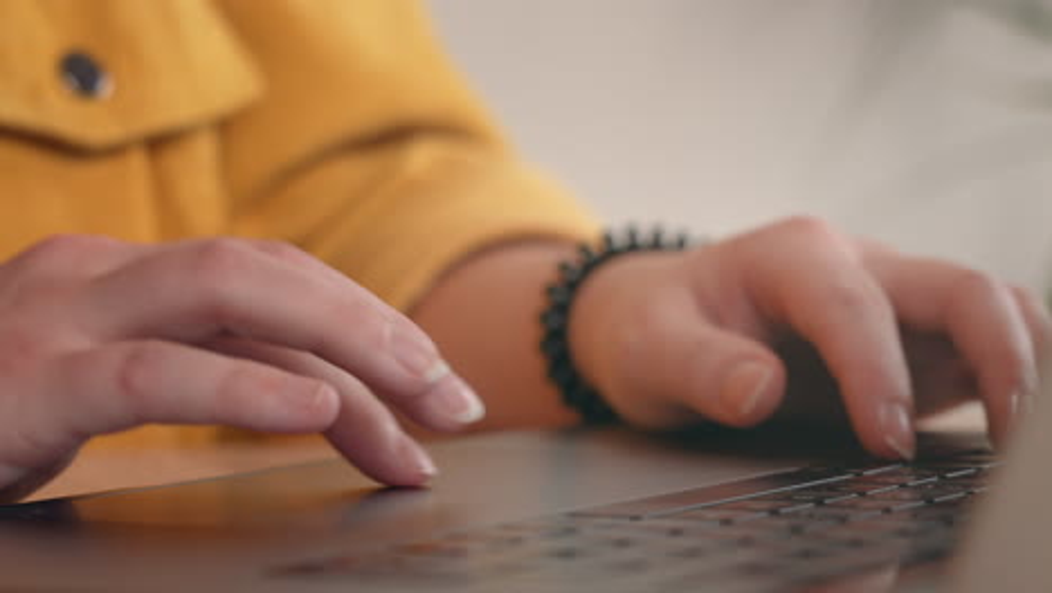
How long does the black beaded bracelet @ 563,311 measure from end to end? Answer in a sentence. It comes to about 2.4 inches.
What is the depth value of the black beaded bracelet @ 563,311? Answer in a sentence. It's about 25.9 inches away.
